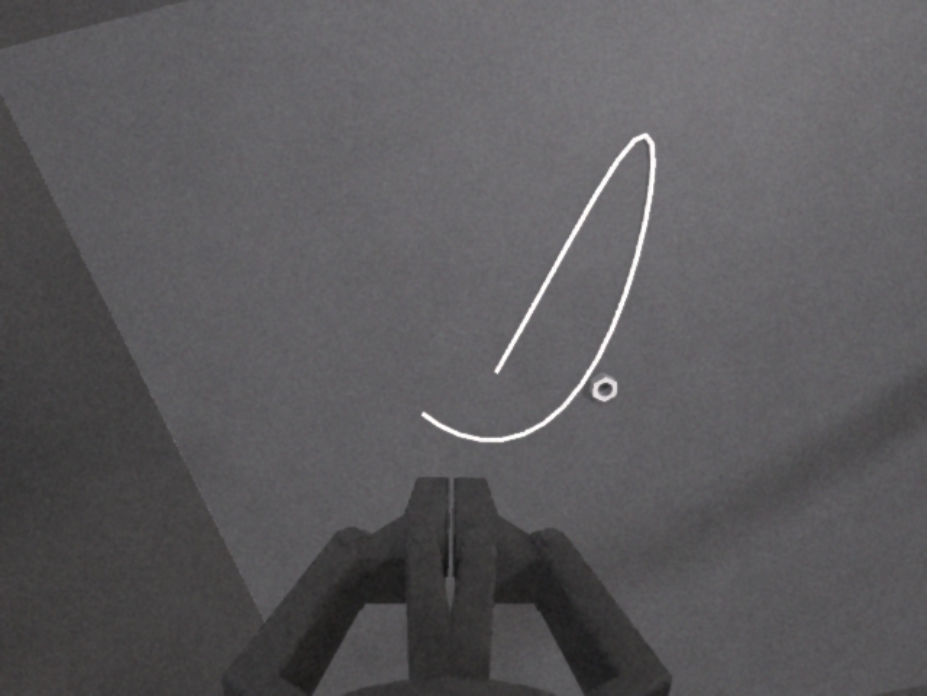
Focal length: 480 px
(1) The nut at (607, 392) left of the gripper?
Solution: No
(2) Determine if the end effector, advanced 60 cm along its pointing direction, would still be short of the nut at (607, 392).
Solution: No
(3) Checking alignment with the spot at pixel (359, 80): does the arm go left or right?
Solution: Left
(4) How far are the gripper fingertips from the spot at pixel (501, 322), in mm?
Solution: Around 259 mm
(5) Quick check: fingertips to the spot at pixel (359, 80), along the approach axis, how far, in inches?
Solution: Around 9.9 in
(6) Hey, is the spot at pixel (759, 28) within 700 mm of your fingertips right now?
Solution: Yes
